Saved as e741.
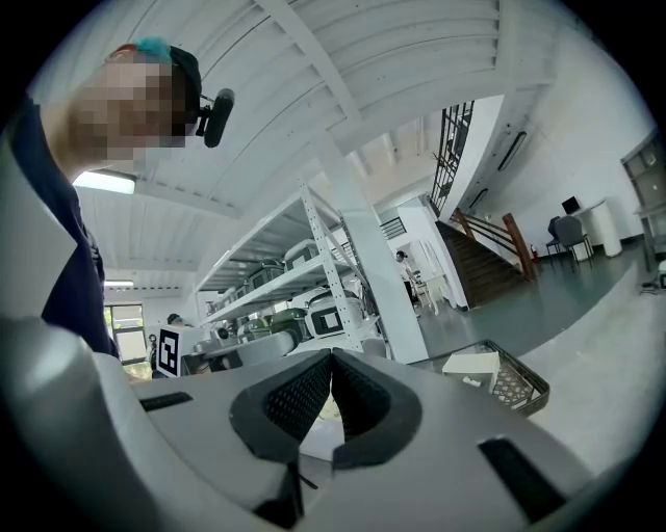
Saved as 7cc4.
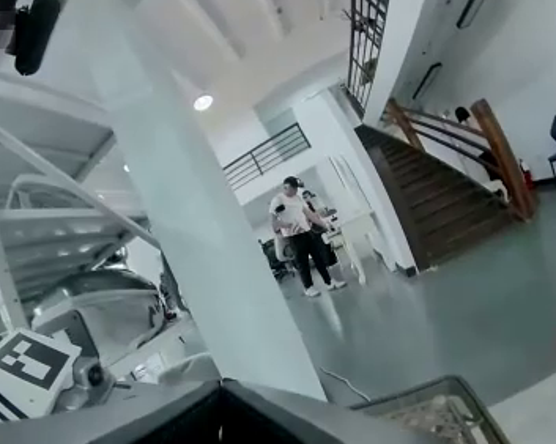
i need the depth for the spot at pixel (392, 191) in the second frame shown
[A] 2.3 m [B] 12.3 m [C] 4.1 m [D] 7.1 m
[A] 2.3 m
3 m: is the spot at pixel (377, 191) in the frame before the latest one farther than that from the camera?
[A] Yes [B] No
[A] Yes
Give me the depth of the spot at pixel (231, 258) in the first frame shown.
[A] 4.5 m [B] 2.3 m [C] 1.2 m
[C] 1.2 m
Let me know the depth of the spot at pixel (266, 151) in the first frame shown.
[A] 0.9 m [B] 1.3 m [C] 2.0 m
[B] 1.3 m
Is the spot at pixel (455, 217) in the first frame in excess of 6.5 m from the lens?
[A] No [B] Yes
[A] No
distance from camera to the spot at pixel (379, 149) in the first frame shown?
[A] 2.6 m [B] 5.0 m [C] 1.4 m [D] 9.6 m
[B] 5.0 m
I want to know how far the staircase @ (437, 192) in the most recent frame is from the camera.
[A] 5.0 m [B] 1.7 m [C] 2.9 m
[C] 2.9 m
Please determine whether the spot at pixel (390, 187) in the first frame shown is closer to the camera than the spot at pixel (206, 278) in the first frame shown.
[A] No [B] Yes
[A] No
